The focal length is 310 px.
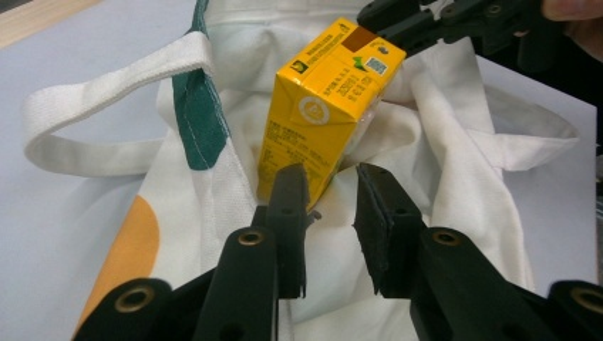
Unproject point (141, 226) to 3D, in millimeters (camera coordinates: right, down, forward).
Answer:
(-75, 27, 145)

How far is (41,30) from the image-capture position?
281 mm

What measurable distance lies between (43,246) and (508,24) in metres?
0.317

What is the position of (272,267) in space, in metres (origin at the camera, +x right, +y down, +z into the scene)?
(-0.005, 0.019, 0.061)

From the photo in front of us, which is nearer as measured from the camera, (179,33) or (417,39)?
(417,39)

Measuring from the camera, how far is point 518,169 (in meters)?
0.191

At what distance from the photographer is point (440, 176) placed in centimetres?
18.2

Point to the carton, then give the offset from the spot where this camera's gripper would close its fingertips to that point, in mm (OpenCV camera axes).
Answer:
[327,107], offset (1, -32, 13)

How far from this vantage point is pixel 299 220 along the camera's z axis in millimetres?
76

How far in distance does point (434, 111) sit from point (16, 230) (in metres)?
0.265

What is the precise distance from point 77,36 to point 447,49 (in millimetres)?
323

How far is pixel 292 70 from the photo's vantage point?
0.419 feet

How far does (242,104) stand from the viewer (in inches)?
8.87

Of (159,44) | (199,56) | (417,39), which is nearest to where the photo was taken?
(199,56)

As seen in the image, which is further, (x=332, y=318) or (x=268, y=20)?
(x=268, y=20)

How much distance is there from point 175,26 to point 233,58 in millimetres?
158

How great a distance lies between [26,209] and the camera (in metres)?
0.194

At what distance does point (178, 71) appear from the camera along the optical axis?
0.125 m
